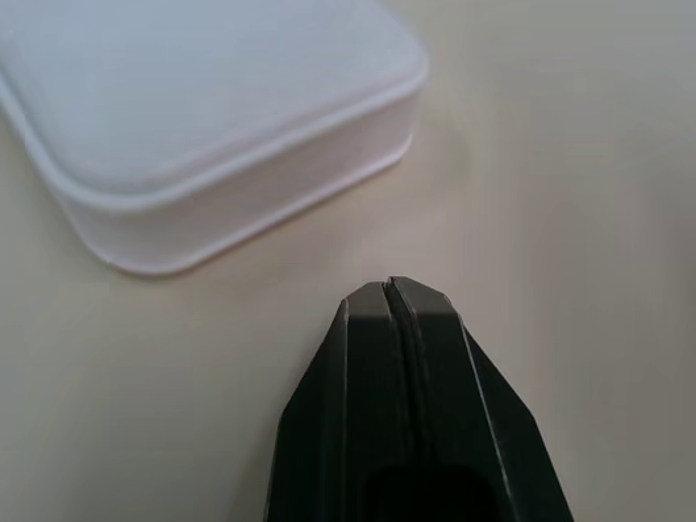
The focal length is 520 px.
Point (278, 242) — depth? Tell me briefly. From the viewpoint of this photo, point (278, 242) is 0.107 m away.
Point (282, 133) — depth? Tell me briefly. From the viewpoint of this photo, point (282, 133) is 0.090 m away.
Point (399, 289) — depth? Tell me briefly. From the viewpoint of this photo, point (399, 289) is 0.081 m away.
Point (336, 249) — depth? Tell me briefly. From the viewpoint of this photo, point (336, 249) is 0.109 m away.
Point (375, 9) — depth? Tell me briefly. From the viewpoint of this photo, point (375, 9) is 0.107 m away.
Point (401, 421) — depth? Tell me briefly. From the viewpoint of this photo, point (401, 421) is 0.060 m away.
